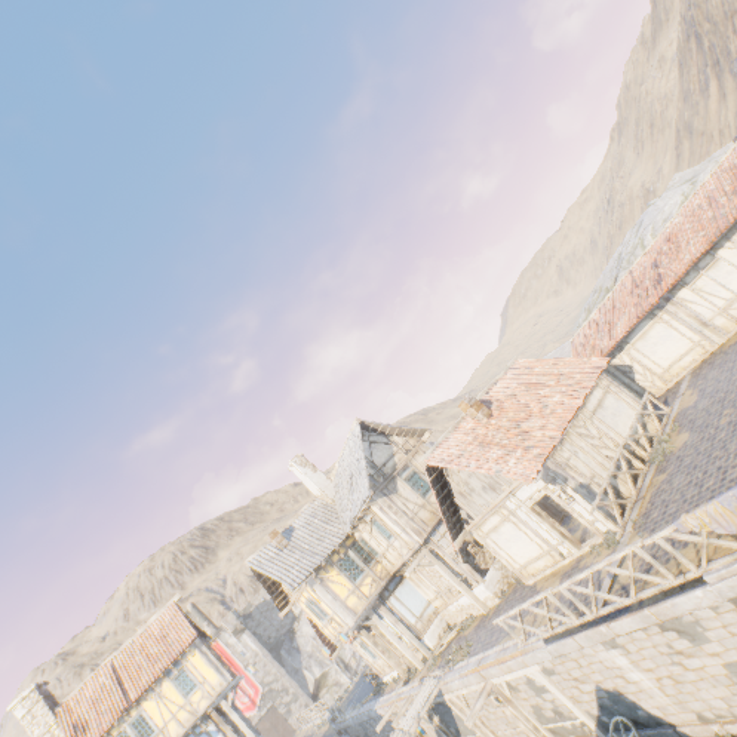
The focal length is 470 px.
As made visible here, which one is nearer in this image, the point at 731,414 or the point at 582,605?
the point at 582,605

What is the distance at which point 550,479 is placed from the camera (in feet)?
46.8

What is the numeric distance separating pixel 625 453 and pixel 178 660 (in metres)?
25.8

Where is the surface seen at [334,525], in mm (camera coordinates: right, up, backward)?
(-1658, -8299, -25638)

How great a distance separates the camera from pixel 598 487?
1452 cm

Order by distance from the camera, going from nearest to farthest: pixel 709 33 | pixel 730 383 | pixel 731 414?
pixel 731 414 < pixel 730 383 < pixel 709 33

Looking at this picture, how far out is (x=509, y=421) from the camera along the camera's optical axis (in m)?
17.1

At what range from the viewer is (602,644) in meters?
11.4

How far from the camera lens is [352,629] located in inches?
905

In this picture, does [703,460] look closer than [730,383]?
Yes

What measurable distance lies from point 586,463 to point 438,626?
13505 millimetres

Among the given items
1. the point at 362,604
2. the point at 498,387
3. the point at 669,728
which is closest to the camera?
the point at 669,728

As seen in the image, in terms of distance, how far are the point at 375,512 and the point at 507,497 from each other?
768 cm

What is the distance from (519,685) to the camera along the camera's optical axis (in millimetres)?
15119

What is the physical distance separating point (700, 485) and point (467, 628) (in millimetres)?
13907

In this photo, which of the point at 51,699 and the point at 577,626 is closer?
the point at 577,626

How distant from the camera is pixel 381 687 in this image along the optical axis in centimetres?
2917

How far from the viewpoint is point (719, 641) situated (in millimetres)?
9031

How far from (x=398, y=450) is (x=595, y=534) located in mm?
10305

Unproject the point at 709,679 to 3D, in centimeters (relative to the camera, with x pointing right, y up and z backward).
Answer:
(729, -662, -972)

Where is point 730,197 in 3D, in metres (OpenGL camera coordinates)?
(12.75, 5.99, -15.47)

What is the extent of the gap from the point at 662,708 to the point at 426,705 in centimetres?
1006

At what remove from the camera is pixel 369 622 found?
76.8ft
